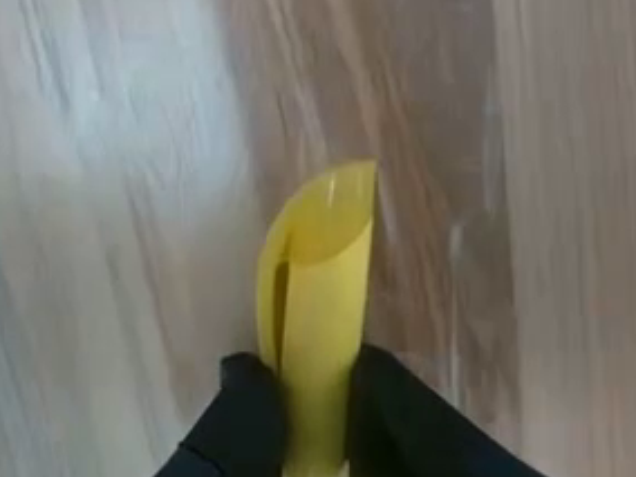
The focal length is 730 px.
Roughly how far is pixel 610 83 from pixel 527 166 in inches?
0.55

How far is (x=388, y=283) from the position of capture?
3.93 inches

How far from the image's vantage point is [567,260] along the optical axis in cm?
10.0

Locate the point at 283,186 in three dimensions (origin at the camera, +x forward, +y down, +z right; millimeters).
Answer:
(96, -7, -5)

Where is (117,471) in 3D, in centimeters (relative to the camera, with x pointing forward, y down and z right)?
(10.5, 3.5, -3.0)

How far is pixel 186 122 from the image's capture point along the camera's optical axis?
0.094m

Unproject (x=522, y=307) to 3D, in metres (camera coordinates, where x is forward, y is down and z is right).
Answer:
(0.101, 0.009, 0.027)

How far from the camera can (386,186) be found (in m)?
0.097

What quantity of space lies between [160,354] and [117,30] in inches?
1.74

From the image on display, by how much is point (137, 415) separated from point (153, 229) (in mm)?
28

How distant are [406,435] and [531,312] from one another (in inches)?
1.27

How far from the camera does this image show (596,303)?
10.2 cm

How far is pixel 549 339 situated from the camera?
0.337 feet

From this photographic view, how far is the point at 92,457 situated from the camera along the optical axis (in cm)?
10.4

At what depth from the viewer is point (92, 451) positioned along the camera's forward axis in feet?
0.340

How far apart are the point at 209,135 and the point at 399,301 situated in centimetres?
3.4

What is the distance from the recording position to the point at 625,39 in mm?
94

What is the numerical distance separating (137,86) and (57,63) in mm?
11
